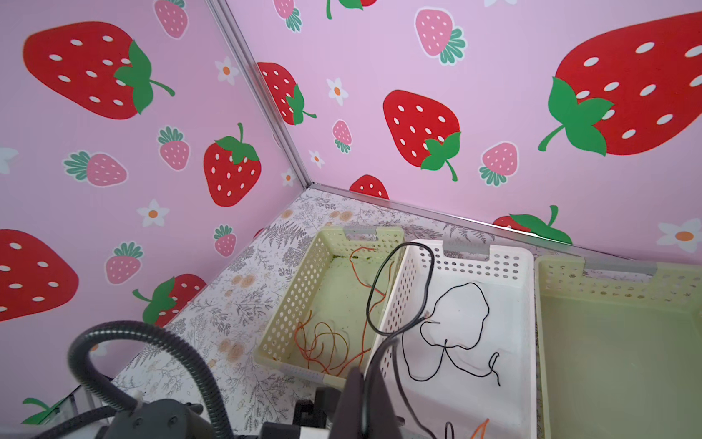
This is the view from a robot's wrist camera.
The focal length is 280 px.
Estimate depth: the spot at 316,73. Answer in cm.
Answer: ~68.4 cm.
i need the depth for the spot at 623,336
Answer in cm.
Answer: ~38.3 cm.
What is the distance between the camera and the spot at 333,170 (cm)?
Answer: ~89.1 cm.
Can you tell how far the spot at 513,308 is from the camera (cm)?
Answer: ~46.3 cm.
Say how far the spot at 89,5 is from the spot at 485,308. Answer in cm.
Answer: ~91.0 cm.
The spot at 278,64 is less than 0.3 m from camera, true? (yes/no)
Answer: No.
